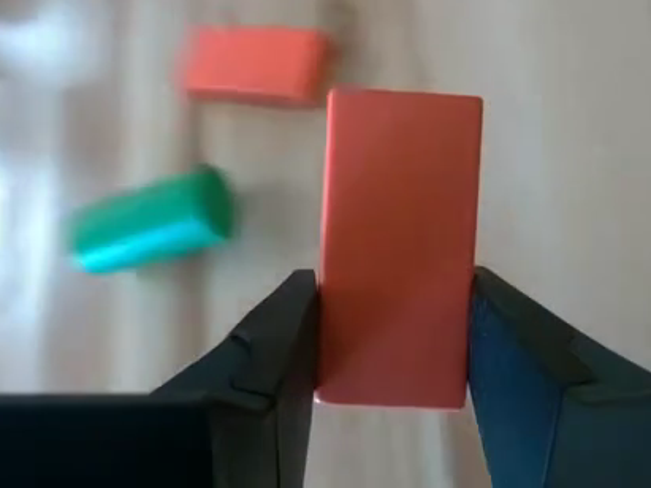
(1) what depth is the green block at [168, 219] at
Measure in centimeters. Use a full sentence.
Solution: The distance from the camera to the green block at [168, 219] is 19.3 centimeters.
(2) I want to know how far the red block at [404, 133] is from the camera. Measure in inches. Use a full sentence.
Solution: The z-distance from the camera to the red block at [404, 133] is 3.6 inches.
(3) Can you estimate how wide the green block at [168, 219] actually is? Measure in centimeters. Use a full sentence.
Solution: The true width of the green block at [168, 219] is 2.9 centimeters.
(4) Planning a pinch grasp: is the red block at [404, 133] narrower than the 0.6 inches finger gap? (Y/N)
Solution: N
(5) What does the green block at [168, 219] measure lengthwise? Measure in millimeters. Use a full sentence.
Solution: End to end, the green block at [168, 219] spans about 68 millimeters.
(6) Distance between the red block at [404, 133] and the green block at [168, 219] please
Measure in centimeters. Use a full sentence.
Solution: The red block at [404, 133] and the green block at [168, 219] sit about 12.9 centimeters from each other.
